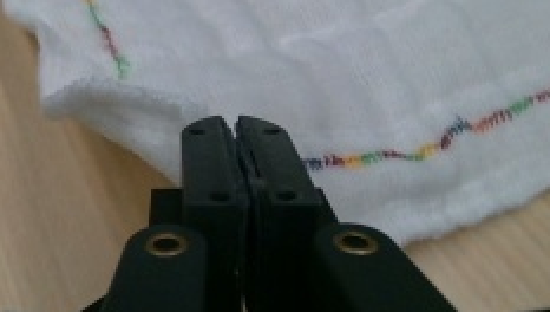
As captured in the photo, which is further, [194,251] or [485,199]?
[485,199]

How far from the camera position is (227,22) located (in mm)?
202

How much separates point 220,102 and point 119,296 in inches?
5.00

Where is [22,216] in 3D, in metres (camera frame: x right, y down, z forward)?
(-0.080, 0.020, 0.153)

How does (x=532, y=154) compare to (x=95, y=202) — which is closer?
(x=95, y=202)

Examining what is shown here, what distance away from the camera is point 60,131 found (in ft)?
0.557

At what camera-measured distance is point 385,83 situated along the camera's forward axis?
0.203 metres

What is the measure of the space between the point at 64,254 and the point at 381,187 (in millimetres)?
105

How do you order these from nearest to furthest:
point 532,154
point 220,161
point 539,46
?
point 220,161
point 532,154
point 539,46

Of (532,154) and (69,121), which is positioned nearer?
(69,121)

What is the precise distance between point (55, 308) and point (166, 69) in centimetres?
8.9

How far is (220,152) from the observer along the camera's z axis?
9.3cm

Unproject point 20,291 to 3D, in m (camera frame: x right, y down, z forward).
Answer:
(-0.075, 0.040, 0.143)

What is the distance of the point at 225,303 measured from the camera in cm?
7.8

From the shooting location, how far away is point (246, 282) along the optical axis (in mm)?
83

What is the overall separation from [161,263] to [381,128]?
0.458ft

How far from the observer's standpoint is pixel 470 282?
6.76 inches

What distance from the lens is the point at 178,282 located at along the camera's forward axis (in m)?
0.063

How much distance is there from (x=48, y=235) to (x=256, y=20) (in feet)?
0.377

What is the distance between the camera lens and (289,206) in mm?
79

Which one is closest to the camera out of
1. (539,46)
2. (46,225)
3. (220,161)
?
(220,161)

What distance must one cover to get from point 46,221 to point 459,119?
0.151 m

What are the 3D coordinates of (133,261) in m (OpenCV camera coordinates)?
(-0.019, 0.014, 0.066)
